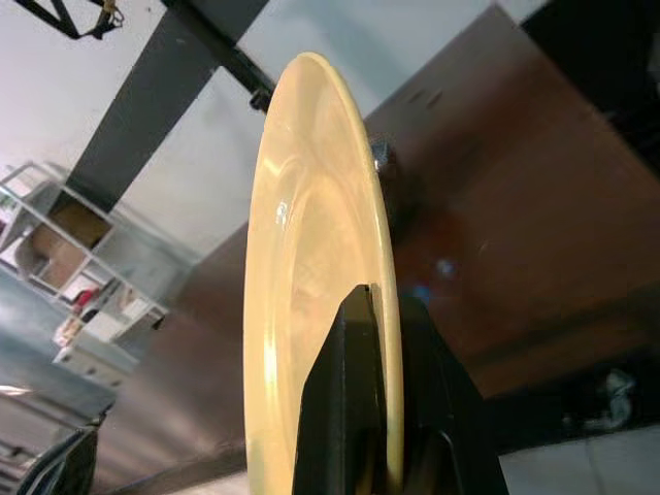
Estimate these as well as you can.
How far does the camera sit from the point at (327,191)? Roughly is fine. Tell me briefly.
From the lens, the point at (327,191) is about 17 centimetres away.
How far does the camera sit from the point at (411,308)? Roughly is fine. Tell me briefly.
From the lens, the point at (411,308) is about 9 centimetres away.
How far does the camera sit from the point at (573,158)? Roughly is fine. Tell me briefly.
From the lens, the point at (573,158) is about 31 centimetres away.
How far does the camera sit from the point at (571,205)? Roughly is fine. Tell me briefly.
From the lens, the point at (571,205) is about 28 centimetres away.
